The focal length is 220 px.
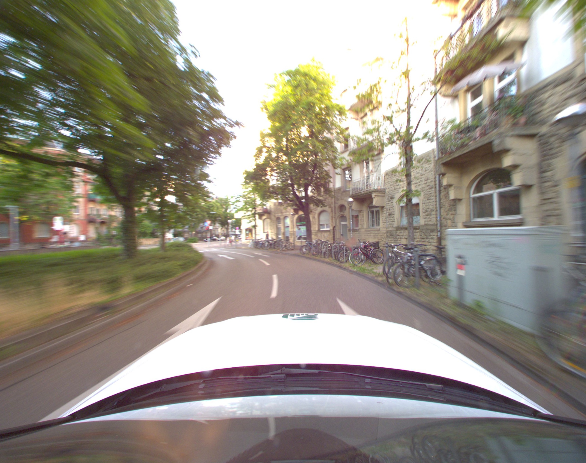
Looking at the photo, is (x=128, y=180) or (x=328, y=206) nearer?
(x=128, y=180)

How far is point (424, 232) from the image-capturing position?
1203cm

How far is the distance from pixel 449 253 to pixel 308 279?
13.4 feet

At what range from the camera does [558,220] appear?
6.39 metres

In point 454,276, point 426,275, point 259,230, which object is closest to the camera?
point 454,276

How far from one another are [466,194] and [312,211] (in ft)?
51.5

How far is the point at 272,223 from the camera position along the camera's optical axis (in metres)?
30.4

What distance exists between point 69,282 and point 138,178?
176 inches

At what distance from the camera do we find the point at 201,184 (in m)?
13.4

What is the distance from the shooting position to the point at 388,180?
14958mm

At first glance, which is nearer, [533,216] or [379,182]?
[533,216]

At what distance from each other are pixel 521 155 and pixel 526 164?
1.05 ft

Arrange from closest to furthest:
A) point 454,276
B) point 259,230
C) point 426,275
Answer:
point 454,276
point 426,275
point 259,230

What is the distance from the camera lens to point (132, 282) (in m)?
6.21

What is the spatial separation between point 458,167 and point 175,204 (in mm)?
16073

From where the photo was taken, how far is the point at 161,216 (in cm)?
1531

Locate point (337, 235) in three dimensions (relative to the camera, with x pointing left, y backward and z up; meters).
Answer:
(-3.86, -20.82, -0.47)

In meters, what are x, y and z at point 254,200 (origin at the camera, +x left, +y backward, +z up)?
(5.35, -27.59, 3.68)

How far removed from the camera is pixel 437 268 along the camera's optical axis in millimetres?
5937

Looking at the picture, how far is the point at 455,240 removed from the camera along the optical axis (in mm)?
4594

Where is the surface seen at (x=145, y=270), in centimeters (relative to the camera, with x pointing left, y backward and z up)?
(493, -714, -129)

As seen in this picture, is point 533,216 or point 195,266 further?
point 195,266

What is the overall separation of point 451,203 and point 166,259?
1349 centimetres
